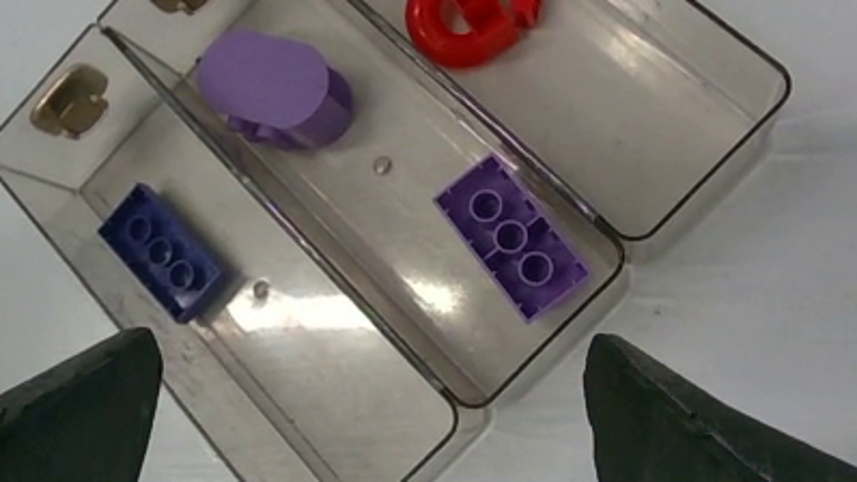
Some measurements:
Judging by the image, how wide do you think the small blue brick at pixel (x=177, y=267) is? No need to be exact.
0.03m
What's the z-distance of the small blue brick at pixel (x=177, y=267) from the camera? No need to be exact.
0.38m
